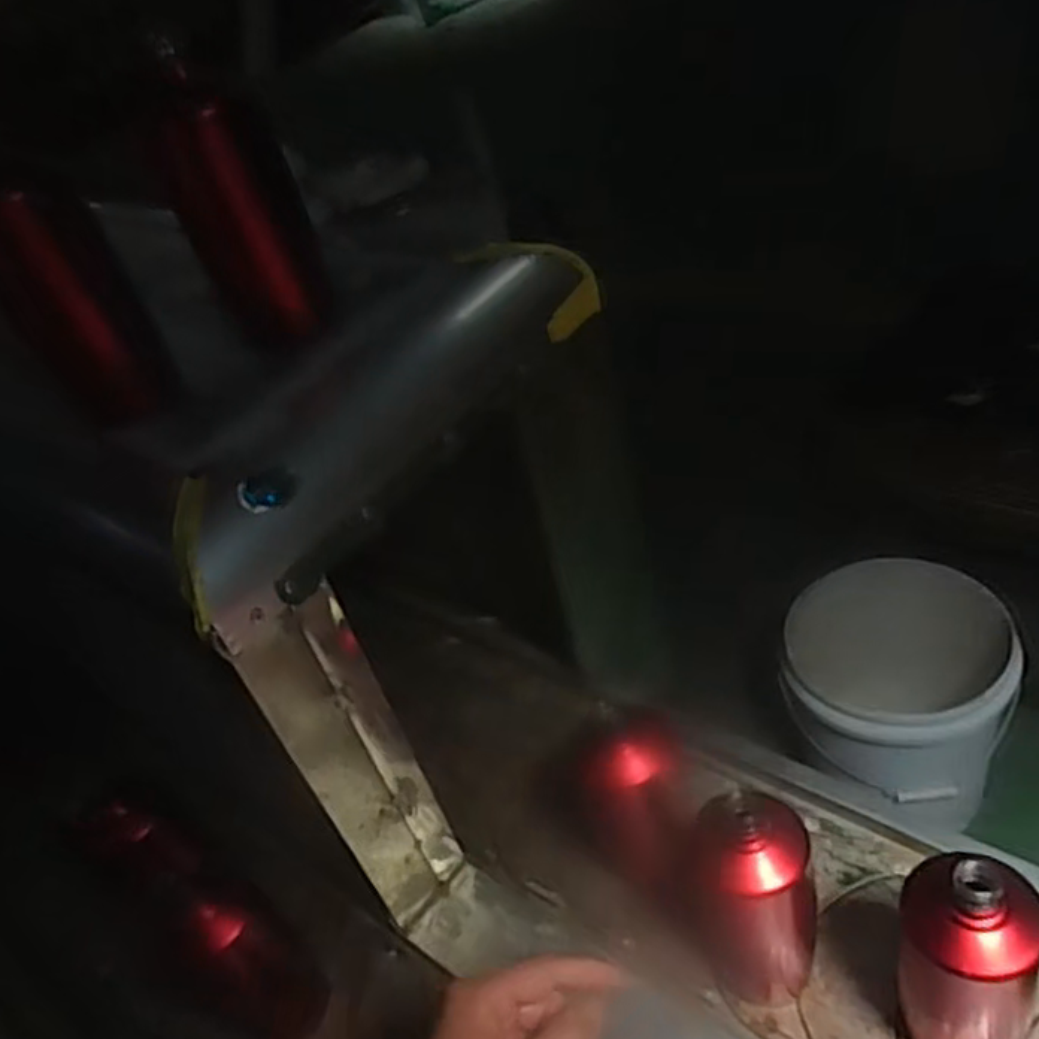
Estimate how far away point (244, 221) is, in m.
0.626
